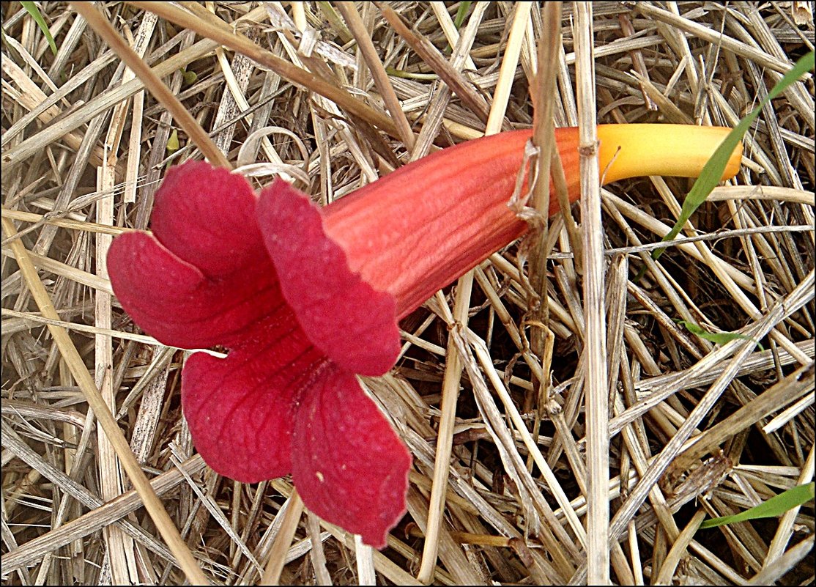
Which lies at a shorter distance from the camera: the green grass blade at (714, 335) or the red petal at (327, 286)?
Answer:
The red petal.
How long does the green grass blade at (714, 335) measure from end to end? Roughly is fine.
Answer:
1 cm.
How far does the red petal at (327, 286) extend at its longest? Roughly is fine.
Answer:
2 cm.
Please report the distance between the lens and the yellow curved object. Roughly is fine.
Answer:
15 cm.
